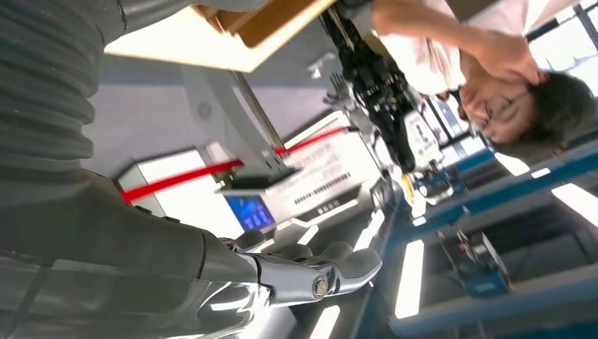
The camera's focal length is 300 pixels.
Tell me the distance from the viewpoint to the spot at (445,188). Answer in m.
2.17 meters
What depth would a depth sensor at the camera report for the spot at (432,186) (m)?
2.20 meters
